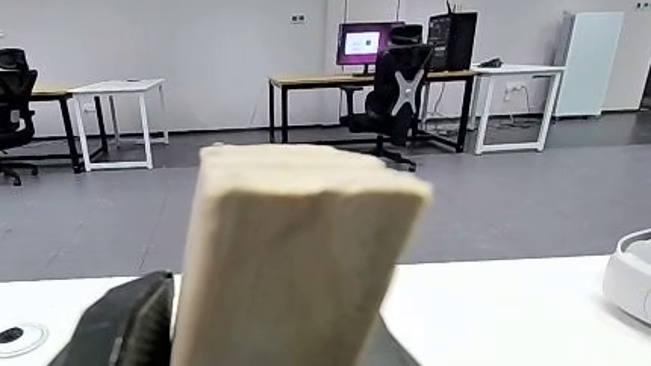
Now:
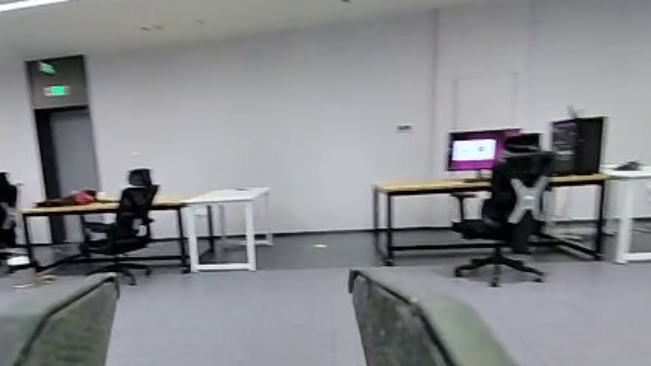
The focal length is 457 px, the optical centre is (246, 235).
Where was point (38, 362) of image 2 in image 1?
on the gripper
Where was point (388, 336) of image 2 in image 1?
on the gripper
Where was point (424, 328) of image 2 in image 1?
on the gripper
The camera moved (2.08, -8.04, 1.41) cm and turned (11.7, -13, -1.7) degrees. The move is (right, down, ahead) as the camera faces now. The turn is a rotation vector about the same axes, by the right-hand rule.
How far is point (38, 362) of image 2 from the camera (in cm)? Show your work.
Same point in image 1: it moves with the camera, so can't triangulate
Estimated depth ≈ 6.7 cm
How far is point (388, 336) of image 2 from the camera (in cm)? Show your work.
Same point in image 1: it moves with the camera, so can't triangulate
Estimated depth ≈ 7.9 cm
